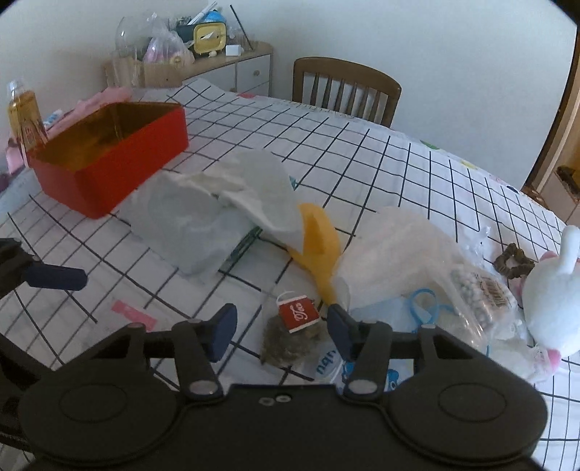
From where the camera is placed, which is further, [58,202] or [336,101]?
[336,101]

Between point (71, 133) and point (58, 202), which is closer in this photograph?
point (58, 202)

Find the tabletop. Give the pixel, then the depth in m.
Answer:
(399,174), 0.337 m

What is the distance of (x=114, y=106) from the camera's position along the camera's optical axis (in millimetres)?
350

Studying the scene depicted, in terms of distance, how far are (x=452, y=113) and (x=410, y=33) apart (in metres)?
0.37

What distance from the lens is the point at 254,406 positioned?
0.05m

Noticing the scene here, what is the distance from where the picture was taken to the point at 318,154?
352 mm

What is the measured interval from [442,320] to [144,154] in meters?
0.34

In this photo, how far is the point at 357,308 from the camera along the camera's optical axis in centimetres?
16.2

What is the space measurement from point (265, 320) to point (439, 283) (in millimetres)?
127

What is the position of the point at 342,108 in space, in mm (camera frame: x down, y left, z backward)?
(-579, -242, -1001)

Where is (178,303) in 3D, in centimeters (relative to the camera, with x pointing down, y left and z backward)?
(4.3, 8.1, -19.2)

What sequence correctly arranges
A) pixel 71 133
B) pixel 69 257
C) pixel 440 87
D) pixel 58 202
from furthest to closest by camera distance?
pixel 440 87, pixel 71 133, pixel 58 202, pixel 69 257

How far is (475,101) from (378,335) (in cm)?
118.5

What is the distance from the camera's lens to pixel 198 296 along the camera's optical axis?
0.20 metres

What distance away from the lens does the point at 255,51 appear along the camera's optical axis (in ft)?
2.93

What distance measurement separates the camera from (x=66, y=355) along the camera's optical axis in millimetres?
147

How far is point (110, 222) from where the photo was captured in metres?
0.24
